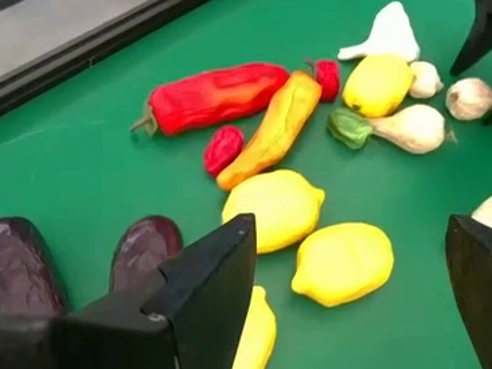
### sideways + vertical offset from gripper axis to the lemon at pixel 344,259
0.7 inches right, 3.6 inches down.

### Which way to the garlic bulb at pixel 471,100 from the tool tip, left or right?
Right.

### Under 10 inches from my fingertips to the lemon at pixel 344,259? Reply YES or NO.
YES.

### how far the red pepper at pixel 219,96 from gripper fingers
9.7 inches.

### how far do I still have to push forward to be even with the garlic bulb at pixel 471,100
11.1 inches.

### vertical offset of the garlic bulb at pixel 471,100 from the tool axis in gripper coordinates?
1.0 inches down.

